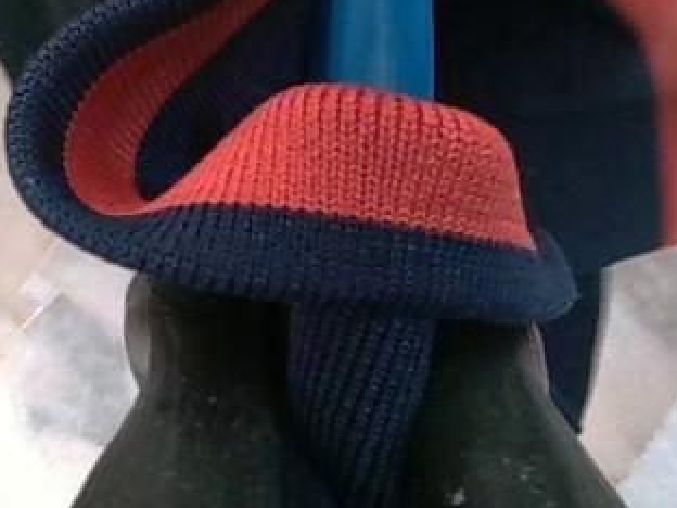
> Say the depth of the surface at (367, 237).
About 6.3 centimetres.
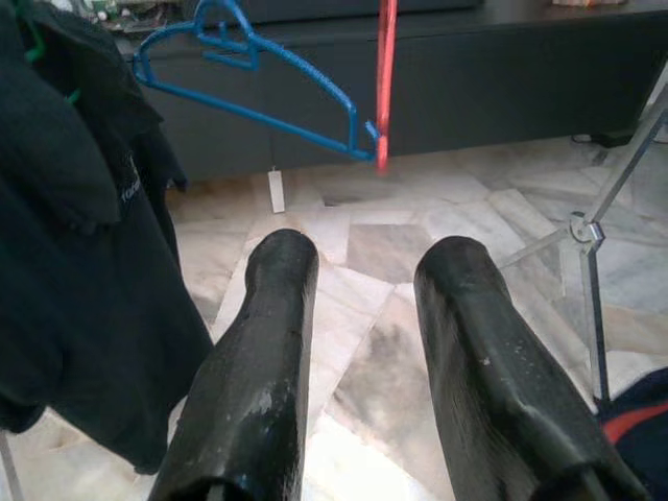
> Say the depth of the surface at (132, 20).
About 100.3 centimetres.
